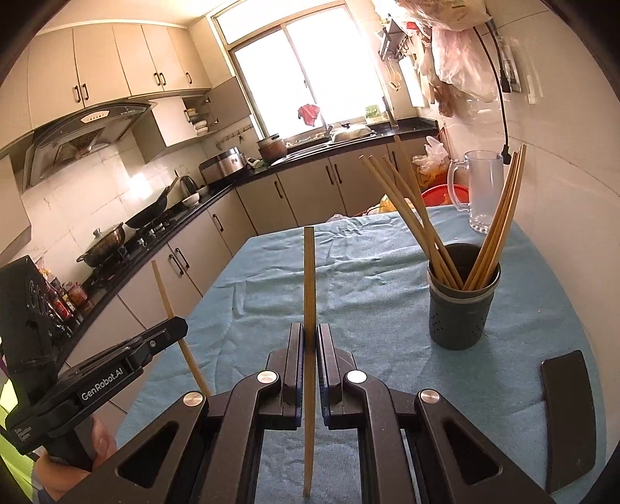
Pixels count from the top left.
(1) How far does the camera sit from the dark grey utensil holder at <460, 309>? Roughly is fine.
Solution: 19 cm
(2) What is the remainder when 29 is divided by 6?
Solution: The remainder is 5.
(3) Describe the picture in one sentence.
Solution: A black gripper holds a wooden chopstick upright over a blue-covered table in a kitchen, with a dark container of more chopsticks to the right and cabinets, a stove and a window behind.
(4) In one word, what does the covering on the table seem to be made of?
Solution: Fabric
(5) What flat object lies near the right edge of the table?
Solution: It is a dark, flat, rectangular object that looks like a smartphone.
